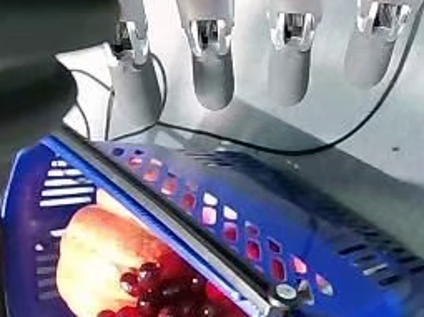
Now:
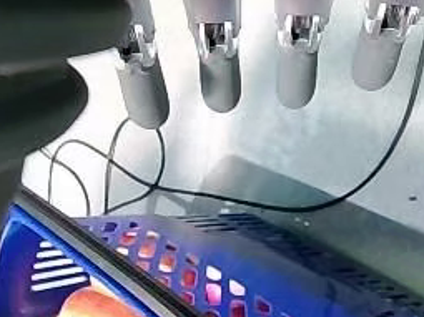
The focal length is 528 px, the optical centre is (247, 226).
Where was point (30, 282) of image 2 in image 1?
[40, 198]
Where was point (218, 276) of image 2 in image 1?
[214, 202]
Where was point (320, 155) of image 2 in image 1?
[315, 100]
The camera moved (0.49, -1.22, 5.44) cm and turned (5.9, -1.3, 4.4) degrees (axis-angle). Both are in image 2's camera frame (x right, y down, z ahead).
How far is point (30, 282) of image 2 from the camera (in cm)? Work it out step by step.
Same point in image 1: (40, 198)
Lens distortion: small
Corrected for the turn = (40, 198) rotated by (-5.9, 1.3, -4.4) degrees = (54, 268)
Shift in x = 54 - 30 = 24 px
Pixels from centre = 54 - 247 = -193 px
Depth = (focal length × move right - pixels from centre × move ahead) / shift = (528 × 0.49 - (-193) × 5.44) / 24 = (258.72 - (-1049.92)) / 24 = 1308.64 / 24 = 54.5 cm
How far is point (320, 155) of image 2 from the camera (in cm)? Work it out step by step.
Same point in image 1: (315, 100)
Lens distortion: small
Corrected for the turn = (315, 100) rotated by (-5.9, 1.3, -4.4) degrees = (318, 151)
Shift in y = 151 - 155 = -4 px, too small to triangulate
Depth by eye ≈ 65.5 cm
